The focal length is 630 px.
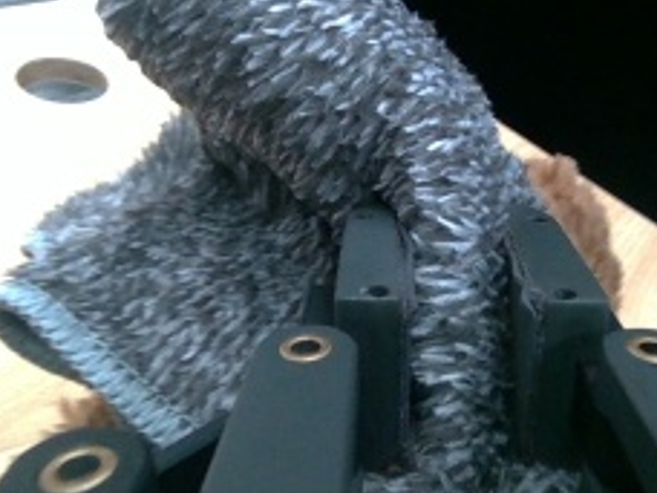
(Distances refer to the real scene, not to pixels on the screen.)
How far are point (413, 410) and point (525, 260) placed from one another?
0.091 feet

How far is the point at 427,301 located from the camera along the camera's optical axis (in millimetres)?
94

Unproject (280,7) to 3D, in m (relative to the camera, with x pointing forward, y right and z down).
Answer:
(0.107, -0.008, -0.040)

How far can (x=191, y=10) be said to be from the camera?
0.11m

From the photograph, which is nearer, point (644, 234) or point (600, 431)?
point (600, 431)

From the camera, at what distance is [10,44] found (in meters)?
0.41

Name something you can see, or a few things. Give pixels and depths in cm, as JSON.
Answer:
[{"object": "garment", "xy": [301, 93], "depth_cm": 10.6}]

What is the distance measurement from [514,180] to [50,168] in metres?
0.28

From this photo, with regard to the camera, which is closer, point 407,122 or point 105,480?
point 105,480

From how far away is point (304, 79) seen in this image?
106mm

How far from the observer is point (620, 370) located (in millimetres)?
68

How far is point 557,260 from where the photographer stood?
9.0cm

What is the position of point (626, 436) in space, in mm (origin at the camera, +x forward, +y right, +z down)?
(64, 33, 21)

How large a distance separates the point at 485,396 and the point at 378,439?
1.8cm

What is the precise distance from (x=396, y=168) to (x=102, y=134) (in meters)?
0.30

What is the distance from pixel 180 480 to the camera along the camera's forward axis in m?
0.07

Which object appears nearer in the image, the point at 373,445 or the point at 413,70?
the point at 373,445

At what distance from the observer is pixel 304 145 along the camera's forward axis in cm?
11.0
